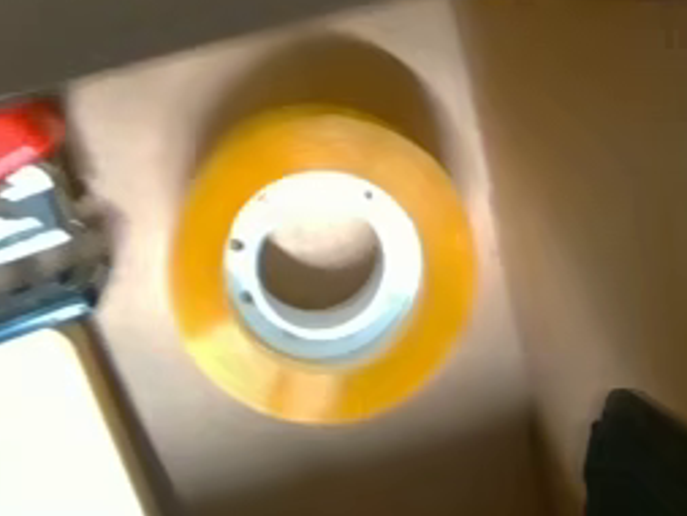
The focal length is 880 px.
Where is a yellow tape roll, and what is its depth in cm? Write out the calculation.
Pixel: (310, 367)
Edges: (252, 406), (390, 132)
Size in the image = √((390 − 252)² + (406 − 132)²) = 307 px
Physical size ≈ 5.8 cm
Depth = focal length × physical size ÷ size in the image = 880 × 5.8 ÷ 307 = 16.6 cm
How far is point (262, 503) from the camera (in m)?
0.18
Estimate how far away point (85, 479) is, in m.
0.17
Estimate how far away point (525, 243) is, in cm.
15.8
